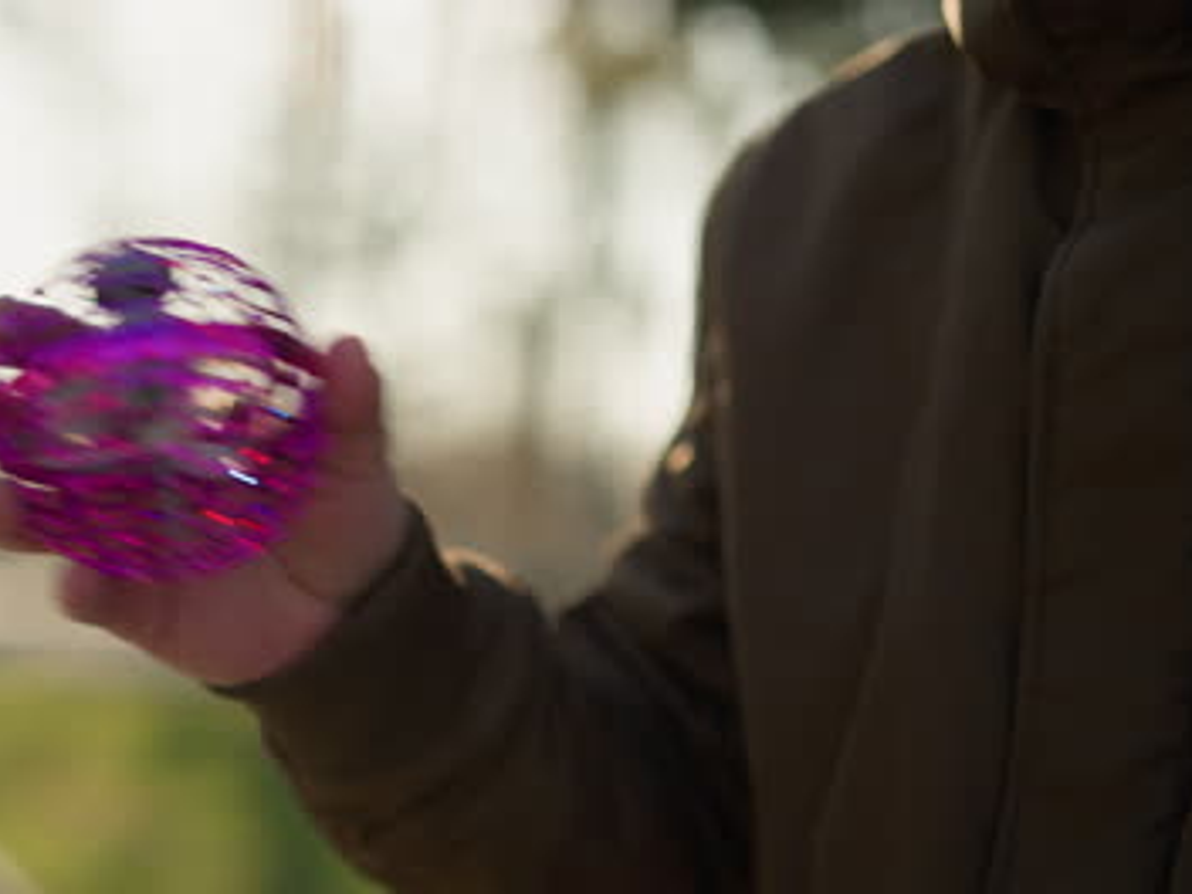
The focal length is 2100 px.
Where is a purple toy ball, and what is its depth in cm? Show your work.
Position in the image: (164, 414)
Edges: (130, 577), (198, 245)
Size in the image = √((198 - 130)² + (577 - 245)²) = 339 px
True size ≈ 9.3 cm
Depth = focal length · true size / size in the image = 2100 · 9.3 / 339 = 57.6 cm
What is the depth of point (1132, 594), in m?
0.565
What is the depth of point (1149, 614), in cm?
56.2
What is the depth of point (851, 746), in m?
0.612
